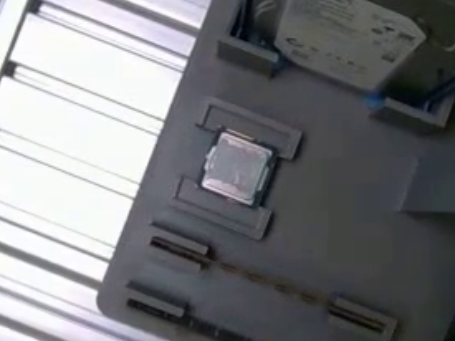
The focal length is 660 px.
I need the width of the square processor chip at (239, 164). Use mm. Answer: 34 mm
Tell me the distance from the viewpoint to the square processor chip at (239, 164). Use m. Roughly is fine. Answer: 0.36 m
